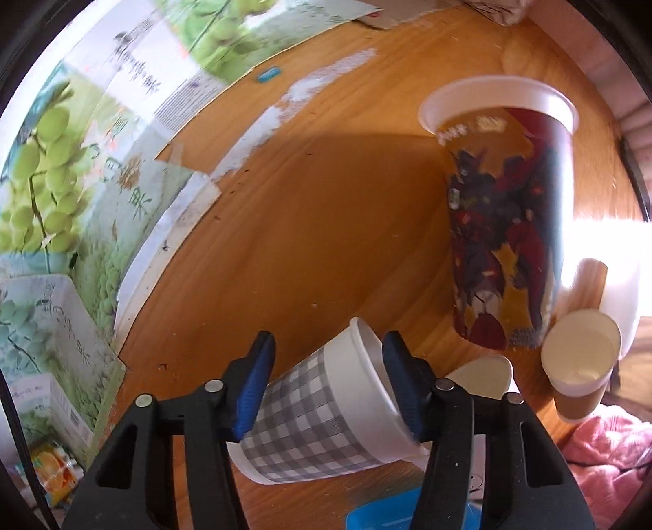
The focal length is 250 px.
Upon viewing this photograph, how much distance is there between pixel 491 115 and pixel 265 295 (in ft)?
0.436

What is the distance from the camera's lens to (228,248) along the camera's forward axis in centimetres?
12.3

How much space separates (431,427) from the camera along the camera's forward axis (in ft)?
0.200

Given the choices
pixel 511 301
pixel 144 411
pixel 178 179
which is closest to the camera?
pixel 144 411

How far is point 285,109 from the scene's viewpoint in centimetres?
12.1

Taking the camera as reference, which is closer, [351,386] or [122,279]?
[351,386]

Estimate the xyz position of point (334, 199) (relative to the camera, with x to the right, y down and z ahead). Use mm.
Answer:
(4, -37, 123)

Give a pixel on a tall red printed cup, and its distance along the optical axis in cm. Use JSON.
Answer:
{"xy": [505, 212], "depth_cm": 7.8}

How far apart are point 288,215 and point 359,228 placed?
0.036 m

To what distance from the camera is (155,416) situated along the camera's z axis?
59 millimetres

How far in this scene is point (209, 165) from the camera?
0.122 m

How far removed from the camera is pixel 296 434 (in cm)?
8.2

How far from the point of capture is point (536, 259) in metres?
0.071

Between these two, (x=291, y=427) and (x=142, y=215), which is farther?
(x=142, y=215)

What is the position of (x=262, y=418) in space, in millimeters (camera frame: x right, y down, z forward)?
(-28, 65, 94)

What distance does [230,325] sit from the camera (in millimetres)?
125

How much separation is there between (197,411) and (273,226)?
9.2 cm

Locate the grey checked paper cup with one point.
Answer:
(321,415)

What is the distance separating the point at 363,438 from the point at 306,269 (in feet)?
0.267
